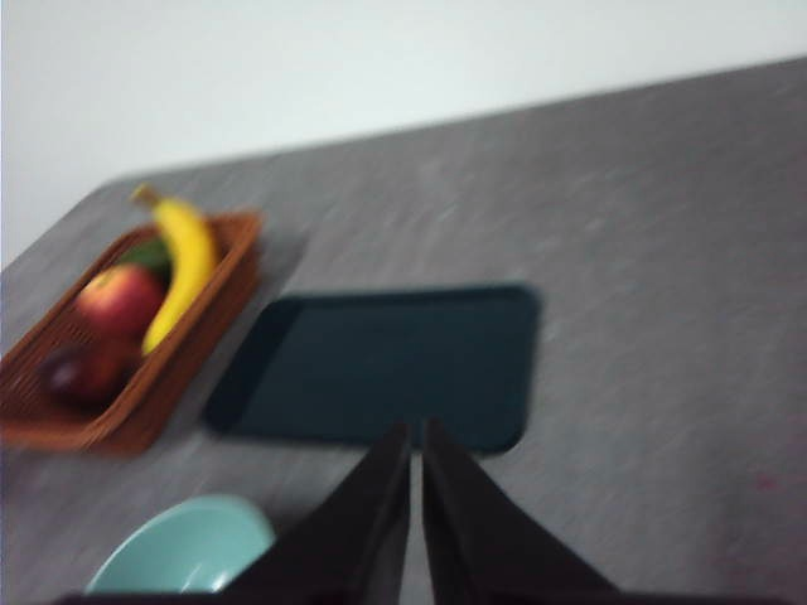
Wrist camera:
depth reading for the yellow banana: 57.2 cm
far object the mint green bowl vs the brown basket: the brown basket
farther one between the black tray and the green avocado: the green avocado
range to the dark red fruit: 48.1 cm
